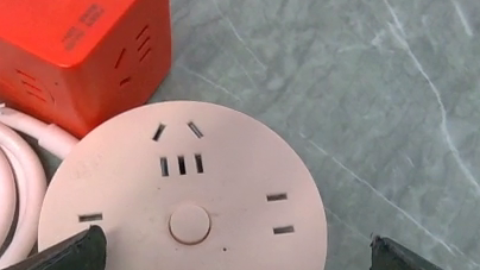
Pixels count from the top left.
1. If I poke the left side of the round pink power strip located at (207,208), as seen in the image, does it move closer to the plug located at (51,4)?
no
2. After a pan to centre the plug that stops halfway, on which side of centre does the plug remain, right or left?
left
